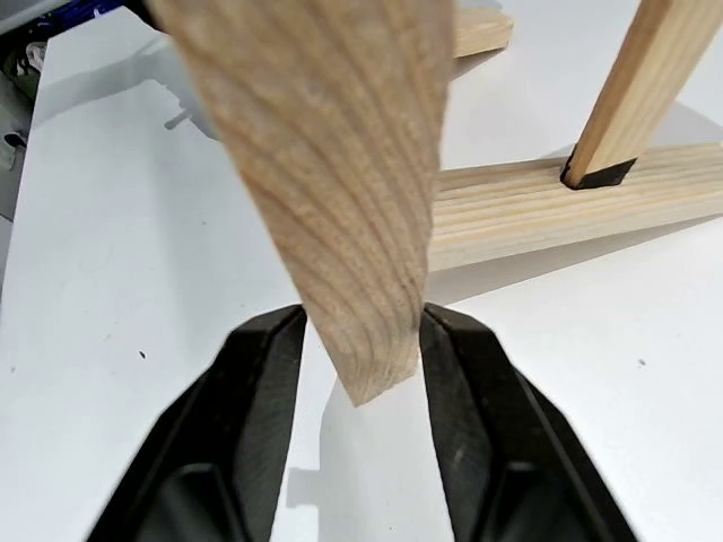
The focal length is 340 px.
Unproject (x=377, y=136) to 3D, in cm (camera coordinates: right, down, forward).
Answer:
(0.3, -2.8, 6.1)

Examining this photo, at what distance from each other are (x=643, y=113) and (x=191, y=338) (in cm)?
23.9

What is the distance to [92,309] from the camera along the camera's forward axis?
0.752 ft

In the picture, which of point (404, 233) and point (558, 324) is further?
point (558, 324)

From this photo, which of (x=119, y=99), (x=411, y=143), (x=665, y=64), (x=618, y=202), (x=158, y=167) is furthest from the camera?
(x=119, y=99)

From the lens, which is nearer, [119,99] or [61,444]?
[61,444]

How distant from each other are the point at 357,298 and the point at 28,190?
15.35 inches

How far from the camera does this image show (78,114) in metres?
0.35

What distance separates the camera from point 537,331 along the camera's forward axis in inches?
6.83

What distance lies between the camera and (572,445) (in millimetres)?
61

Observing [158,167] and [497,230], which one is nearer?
[497,230]

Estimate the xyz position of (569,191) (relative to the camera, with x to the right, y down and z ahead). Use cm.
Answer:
(9.1, -4.3, 14.9)

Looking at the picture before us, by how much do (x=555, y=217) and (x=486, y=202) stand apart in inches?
1.12

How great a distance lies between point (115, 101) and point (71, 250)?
0.19m

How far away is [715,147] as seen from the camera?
0.568 ft

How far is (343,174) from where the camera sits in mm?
63

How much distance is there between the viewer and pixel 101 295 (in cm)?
23.4

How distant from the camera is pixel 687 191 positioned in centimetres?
15.4

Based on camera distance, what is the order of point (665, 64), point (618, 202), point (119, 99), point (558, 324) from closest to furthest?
point (665, 64)
point (618, 202)
point (558, 324)
point (119, 99)

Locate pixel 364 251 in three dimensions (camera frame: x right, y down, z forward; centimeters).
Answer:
(0.1, -0.9, 7.5)

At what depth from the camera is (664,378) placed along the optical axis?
0.504 ft

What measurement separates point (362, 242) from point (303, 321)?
2.8 centimetres

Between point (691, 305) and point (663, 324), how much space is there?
0.061ft
